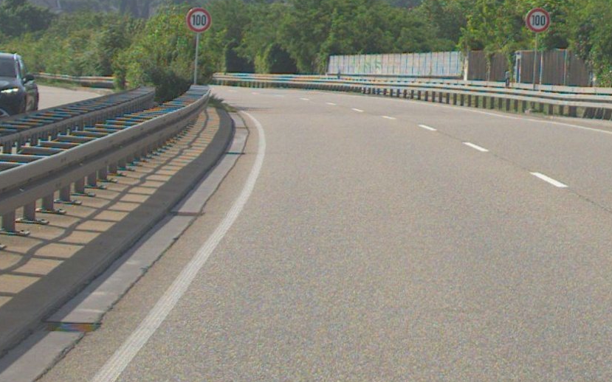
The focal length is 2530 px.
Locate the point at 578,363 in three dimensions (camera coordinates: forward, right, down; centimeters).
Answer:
(1267, 137, 86)

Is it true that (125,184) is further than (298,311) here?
Yes

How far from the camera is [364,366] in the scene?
41.0 feet

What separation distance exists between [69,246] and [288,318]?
4320mm

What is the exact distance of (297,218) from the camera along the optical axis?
23470mm

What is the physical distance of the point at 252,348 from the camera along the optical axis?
13251 millimetres

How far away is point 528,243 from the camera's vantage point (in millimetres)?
20420

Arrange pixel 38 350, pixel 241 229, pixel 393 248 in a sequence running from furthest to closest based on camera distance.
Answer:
pixel 241 229
pixel 393 248
pixel 38 350

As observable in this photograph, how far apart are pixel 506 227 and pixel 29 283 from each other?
24.4ft

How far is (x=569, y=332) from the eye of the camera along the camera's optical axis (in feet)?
46.2

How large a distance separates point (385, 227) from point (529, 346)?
354 inches

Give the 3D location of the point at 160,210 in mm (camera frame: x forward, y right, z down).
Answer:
(23264, -1325, 174)

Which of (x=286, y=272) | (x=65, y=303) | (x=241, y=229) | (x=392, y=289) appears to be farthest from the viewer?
(x=241, y=229)

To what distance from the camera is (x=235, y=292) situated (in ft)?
53.6

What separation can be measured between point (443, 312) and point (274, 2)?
60.7 metres

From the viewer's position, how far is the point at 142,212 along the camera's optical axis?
75.5 feet

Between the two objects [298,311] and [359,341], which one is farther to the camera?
[298,311]

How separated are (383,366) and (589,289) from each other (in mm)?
4434

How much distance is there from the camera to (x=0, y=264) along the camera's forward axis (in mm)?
16975

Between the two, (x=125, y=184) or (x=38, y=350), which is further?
(x=125, y=184)

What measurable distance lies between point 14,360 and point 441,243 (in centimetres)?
821

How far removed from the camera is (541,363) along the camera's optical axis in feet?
41.6

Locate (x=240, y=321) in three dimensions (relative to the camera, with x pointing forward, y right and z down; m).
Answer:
(14.55, -0.37, 0.74)
